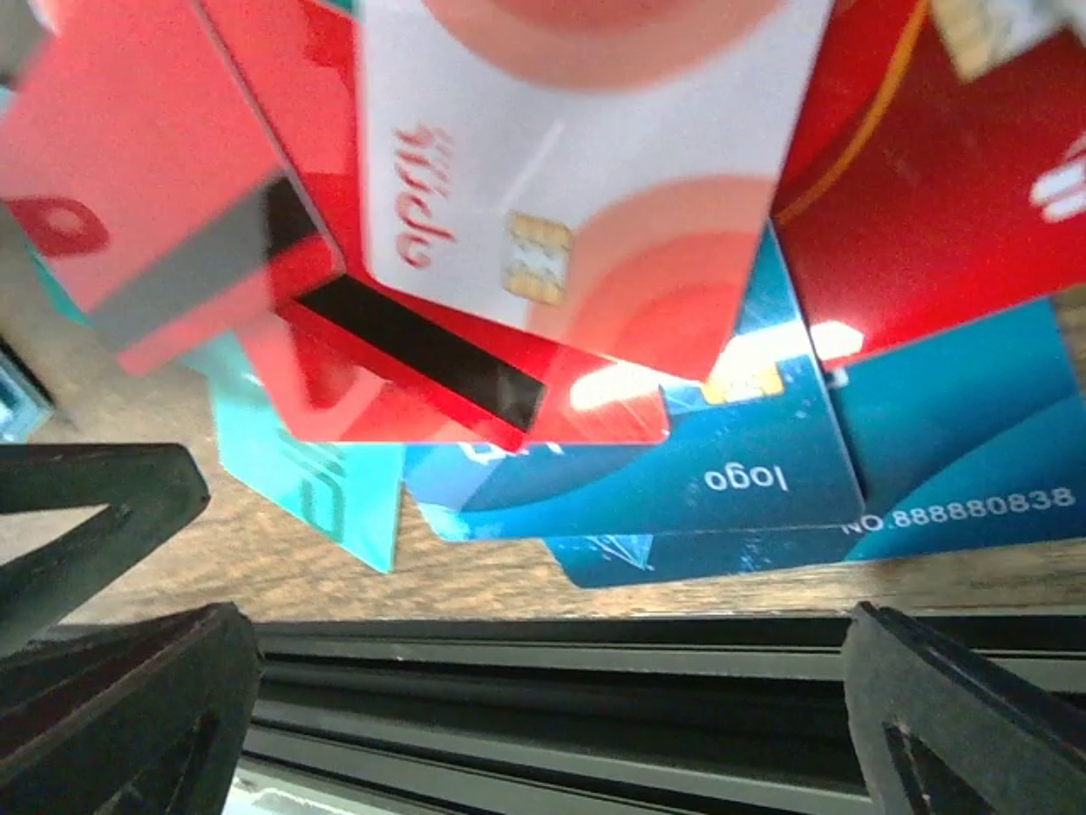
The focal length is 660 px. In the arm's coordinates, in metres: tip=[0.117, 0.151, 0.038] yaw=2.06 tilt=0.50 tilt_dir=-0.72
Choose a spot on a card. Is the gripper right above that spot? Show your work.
Card: pixel (733, 467)
Where the gripper would land: (622, 527)
Offset right in the picture ≈ 0.016 m
Offset up in the picture ≈ 0.020 m
Picture right, in the arm's axes = (cos(yaw), sin(yaw)) = (cos(2.06), sin(2.06)) = (-0.470, 0.883)
Picture up, in the arm's axes = (-sin(yaw), cos(yaw)) = (-0.883, -0.470)
Move = offset right × picture right + offset up × picture up = 0.016 × (-0.470, 0.883) + 0.020 × (-0.883, -0.470) = (-0.025, 0.005) m
Target = tip + move = (0.117, 0.151) + (-0.025, 0.005) = (0.092, 0.156) m
Length of the move = √((-0.025)² + 0.005²) = 0.025 m
Lined up (within 0.02 m)? 0.025 ≥ 0.02, so no
